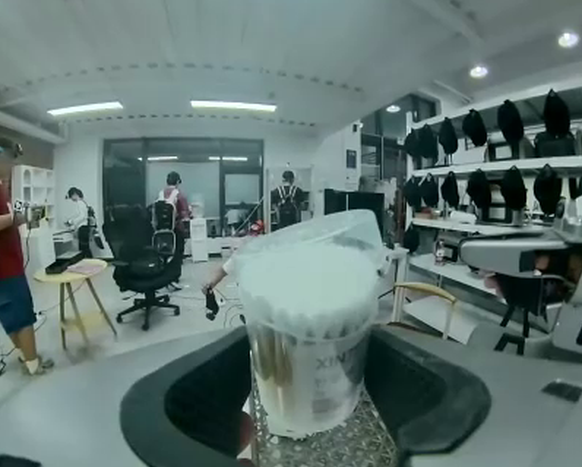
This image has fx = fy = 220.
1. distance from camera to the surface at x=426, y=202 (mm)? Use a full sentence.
The depth of the surface at x=426, y=202 is 1665 mm.
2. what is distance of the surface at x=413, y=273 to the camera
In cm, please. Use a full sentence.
Measured from the camera, the surface at x=413, y=273 is 246.9 cm away.
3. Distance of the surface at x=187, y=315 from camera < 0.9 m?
No
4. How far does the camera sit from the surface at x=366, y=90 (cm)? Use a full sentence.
From where the picture was taken, the surface at x=366, y=90 is about 290.2 cm away.
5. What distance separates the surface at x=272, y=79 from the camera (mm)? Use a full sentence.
The distance between the lens and the surface at x=272, y=79 is 2742 mm.
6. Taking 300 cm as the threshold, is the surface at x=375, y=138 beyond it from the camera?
Yes
